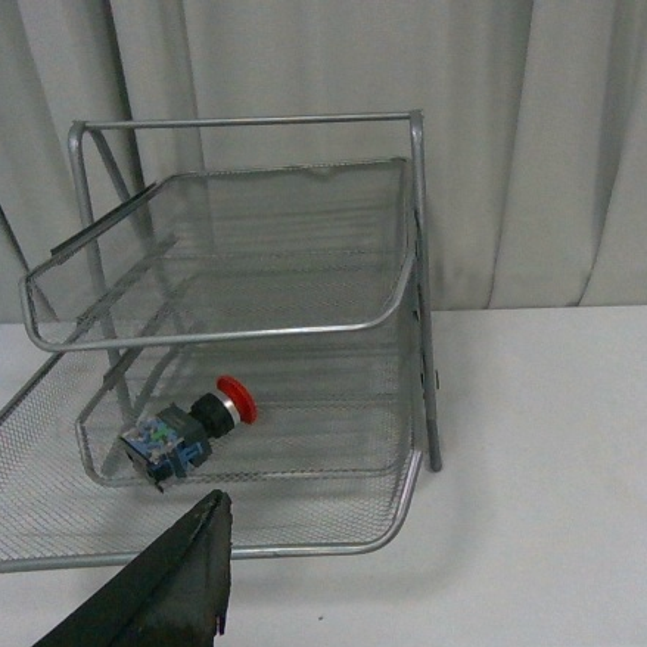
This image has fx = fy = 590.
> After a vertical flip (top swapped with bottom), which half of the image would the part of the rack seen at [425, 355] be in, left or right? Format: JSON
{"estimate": "right"}
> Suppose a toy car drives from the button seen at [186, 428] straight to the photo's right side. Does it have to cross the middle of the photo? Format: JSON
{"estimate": "yes"}
